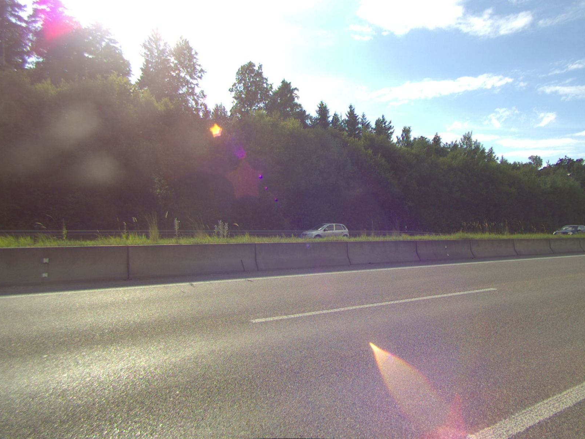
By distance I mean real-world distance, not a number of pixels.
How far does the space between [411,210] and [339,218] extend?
11.0m

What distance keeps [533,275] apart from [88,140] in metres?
29.3

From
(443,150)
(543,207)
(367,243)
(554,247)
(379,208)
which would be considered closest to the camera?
(367,243)

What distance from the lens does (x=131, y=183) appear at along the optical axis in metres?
28.3

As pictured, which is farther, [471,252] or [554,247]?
[554,247]

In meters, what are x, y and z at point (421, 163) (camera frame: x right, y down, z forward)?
(15.83, -6.64, 44.34)

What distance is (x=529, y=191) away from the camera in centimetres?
5840

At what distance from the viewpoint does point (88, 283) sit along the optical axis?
799 centimetres

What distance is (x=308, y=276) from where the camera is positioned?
943cm

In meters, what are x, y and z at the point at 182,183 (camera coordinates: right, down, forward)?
(-9.38, -2.98, 30.85)

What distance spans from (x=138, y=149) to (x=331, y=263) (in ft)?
72.8

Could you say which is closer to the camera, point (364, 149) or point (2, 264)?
point (2, 264)

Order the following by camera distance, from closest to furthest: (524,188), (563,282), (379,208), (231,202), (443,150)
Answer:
1. (563,282)
2. (231,202)
3. (379,208)
4. (524,188)
5. (443,150)

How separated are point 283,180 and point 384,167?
13509 mm

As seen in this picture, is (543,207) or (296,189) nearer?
(296,189)

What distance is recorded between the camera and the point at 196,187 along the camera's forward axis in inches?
1297

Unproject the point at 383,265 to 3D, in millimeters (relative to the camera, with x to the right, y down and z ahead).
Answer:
(2968, 1455, 11725)

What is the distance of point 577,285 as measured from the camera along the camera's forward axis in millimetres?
8732

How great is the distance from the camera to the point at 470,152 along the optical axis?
53898 mm

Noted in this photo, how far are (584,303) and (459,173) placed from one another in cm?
4775

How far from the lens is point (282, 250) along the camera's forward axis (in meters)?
11.3

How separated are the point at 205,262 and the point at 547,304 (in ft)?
26.0

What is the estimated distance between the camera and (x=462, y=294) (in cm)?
743
